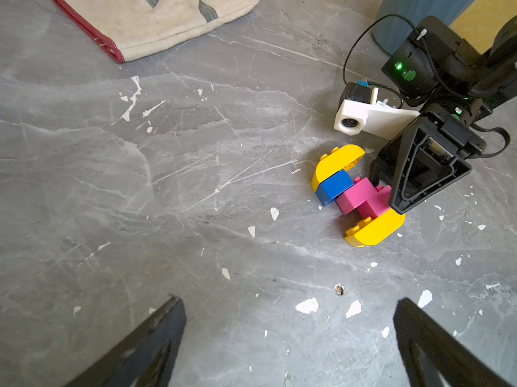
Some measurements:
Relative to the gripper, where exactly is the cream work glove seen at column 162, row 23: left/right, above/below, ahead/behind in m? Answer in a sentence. I'd say 0.158 m to the left, 0.138 m up and 0.272 m forward.
